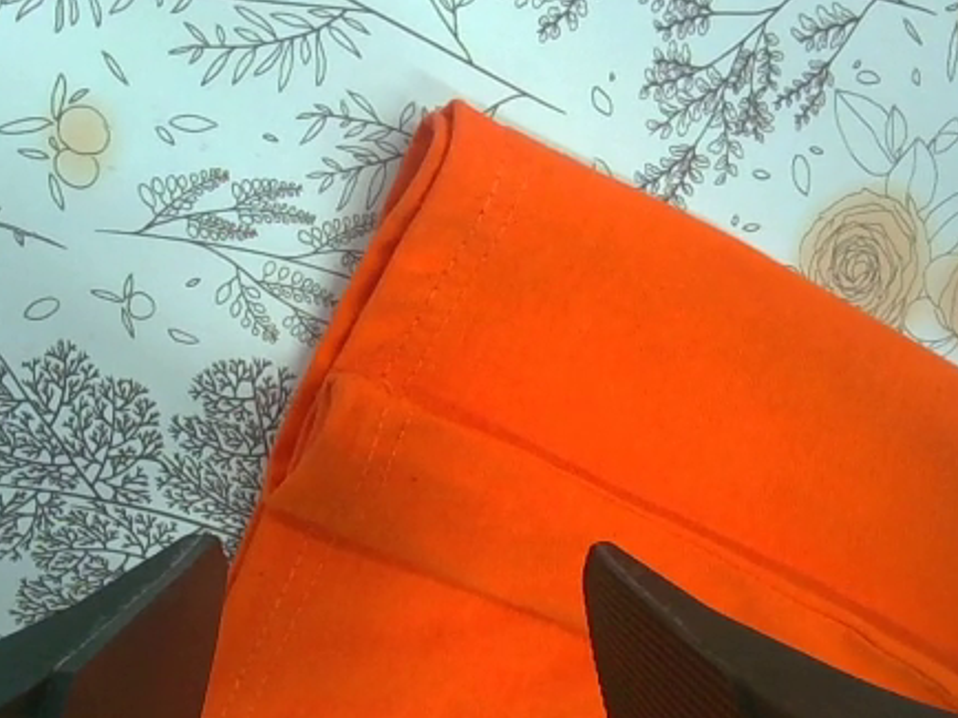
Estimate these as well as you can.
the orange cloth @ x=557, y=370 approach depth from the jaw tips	6.4 cm.
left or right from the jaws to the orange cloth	Right.
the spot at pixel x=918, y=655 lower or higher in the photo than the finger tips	Lower.
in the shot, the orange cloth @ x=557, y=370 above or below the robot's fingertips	Above.
